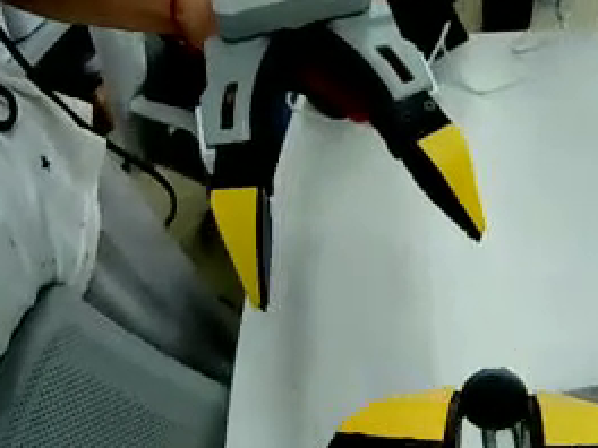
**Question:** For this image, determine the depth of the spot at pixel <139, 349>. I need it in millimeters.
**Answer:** 319

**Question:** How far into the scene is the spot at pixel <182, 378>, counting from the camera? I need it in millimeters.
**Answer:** 340

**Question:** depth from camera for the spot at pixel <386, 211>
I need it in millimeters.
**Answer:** 424

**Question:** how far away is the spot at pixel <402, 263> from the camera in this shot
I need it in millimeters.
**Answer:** 385

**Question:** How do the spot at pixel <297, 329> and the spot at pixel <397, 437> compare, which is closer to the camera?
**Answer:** spot at pixel <397, 437>

